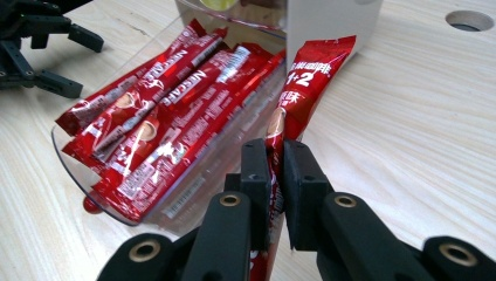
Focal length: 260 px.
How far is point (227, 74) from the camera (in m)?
0.180
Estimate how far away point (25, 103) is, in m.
0.315
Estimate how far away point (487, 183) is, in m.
0.193
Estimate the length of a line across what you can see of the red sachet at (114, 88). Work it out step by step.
Actual size ≈ 13.9 cm
Opposite edges: (64, 128), (199, 24)
Size in pixels = √((199 - 64)² + (128 - 24)²) = 170 px
